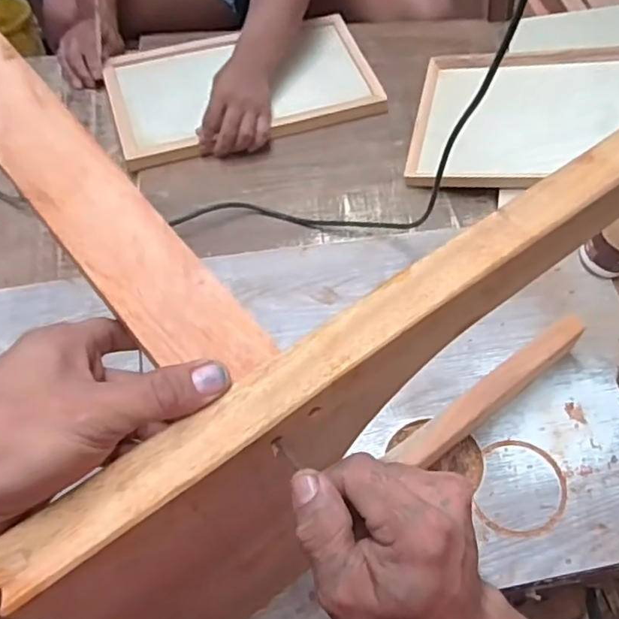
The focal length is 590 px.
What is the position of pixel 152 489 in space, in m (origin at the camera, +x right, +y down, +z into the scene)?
(-0.066, 0.081, 0.262)

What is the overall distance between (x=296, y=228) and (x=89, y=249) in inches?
20.47

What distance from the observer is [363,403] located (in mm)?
359

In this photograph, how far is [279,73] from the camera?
993 millimetres

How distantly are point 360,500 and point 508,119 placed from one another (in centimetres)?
74.0

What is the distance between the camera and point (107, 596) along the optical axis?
0.304m

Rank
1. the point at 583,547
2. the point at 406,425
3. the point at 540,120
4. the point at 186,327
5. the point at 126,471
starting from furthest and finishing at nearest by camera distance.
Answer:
the point at 540,120
the point at 406,425
the point at 583,547
the point at 186,327
the point at 126,471

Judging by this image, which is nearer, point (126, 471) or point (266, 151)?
point (126, 471)

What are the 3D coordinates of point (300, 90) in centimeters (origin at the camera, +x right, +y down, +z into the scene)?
(0.0, -32.8, 99.9)

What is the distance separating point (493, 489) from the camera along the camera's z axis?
60.8 cm

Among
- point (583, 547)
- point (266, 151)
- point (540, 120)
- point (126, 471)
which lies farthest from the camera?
point (266, 151)

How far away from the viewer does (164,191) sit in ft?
3.016

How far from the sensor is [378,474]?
258mm

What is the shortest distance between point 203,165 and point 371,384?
0.660m

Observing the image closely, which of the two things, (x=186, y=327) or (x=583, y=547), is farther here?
(x=583, y=547)

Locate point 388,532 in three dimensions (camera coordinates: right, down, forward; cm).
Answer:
(3.5, 9.9, 24.2)

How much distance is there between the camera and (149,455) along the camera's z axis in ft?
0.885

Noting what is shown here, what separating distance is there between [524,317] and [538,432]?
15.8 centimetres

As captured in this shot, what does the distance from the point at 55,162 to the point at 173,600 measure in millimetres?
271

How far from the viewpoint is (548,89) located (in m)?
0.865

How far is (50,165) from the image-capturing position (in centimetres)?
37.8

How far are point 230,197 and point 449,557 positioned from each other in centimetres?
70.8
